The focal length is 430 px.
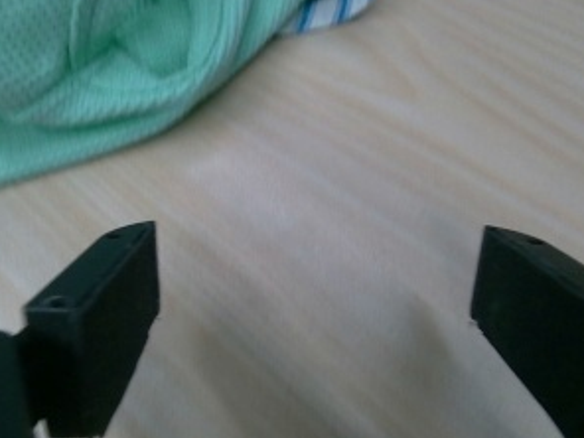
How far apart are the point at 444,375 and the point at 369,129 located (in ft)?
0.258

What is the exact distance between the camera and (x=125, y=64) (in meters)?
0.139

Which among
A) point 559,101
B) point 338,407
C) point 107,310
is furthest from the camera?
point 559,101

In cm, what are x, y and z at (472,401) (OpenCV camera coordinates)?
(4.5, 4.6, 11.0)

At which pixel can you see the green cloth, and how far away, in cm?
(24, 75), 12.3 cm

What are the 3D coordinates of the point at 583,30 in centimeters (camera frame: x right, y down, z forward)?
(11.0, -7.2, 16.6)

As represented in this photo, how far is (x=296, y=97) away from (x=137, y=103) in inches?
2.11

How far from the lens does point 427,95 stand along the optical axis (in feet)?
0.497

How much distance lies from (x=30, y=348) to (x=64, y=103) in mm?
97

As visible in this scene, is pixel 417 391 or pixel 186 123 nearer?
pixel 417 391

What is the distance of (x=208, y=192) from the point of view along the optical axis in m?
0.133

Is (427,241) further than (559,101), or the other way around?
(559,101)

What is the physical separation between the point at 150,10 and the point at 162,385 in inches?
4.69

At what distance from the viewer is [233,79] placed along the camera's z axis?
0.152m

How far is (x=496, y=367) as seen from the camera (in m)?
0.114

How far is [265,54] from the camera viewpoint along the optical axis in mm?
158

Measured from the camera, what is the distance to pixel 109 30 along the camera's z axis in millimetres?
136

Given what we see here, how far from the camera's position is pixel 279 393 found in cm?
10.9
